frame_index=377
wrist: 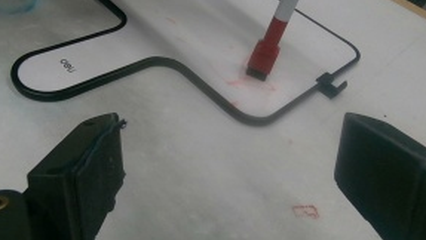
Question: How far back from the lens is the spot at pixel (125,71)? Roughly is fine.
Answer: The camera is 202 millimeters from the spot at pixel (125,71).

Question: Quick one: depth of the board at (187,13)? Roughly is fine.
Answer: The camera is 264 millimeters from the board at (187,13).

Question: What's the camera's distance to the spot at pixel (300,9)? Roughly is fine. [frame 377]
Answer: Roughly 328 millimeters from the viewpoint.

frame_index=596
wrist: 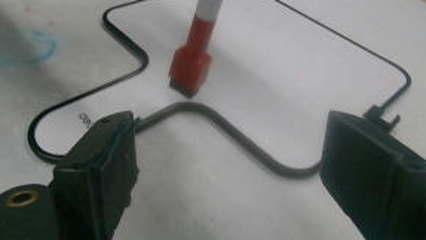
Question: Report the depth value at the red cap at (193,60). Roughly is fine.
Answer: About 154 millimeters from the camera.

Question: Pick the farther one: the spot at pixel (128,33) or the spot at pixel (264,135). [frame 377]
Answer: It's the spot at pixel (128,33).

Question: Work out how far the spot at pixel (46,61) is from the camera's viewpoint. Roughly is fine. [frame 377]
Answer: 190 millimeters, roughly.

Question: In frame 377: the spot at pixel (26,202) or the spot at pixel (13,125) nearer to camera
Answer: The spot at pixel (26,202) is nearer the lens.

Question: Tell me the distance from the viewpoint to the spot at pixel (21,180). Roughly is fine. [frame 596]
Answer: I'd estimate 152 millimeters.

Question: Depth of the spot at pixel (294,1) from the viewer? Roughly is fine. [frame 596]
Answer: 329 millimeters from the camera.

